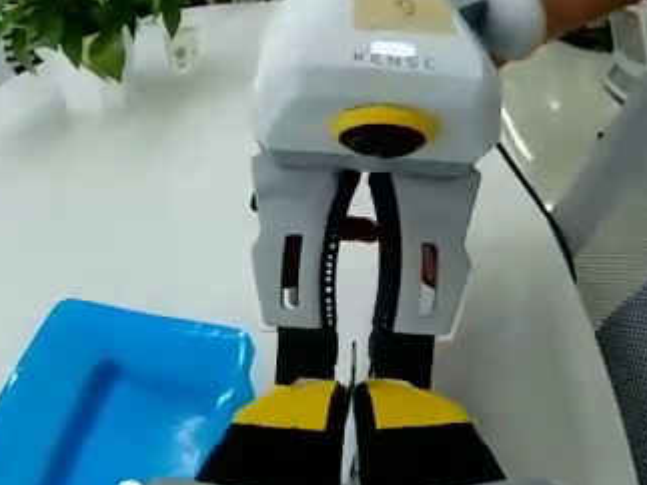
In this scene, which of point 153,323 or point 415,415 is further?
point 153,323

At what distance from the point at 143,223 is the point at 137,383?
0.562ft

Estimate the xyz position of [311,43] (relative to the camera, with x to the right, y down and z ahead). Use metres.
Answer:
(-0.003, -0.045, 0.088)

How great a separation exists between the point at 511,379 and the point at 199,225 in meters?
0.270

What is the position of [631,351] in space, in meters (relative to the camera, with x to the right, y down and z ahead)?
(0.221, 0.088, 0.241)

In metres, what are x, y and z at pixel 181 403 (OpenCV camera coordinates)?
(-0.081, 0.093, 0.219)

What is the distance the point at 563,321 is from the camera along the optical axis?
25.1 cm

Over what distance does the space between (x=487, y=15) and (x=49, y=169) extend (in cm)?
52.9

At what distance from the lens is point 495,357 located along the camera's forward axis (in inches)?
9.36

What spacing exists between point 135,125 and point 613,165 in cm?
57.2

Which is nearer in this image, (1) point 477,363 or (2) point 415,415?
(2) point 415,415

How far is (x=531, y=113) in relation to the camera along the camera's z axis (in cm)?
253.7

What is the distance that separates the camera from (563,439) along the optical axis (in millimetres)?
187

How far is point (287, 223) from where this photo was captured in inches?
6.02

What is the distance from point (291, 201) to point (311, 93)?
0.063 m

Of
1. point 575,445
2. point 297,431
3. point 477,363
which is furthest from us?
point 477,363

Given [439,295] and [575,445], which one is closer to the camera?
[439,295]

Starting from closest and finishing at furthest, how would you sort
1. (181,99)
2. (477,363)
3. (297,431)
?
1. (297,431)
2. (477,363)
3. (181,99)

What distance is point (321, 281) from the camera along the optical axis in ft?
0.503

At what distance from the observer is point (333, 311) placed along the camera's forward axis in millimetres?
154

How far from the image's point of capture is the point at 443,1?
0.090 meters

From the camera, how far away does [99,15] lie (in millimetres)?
453
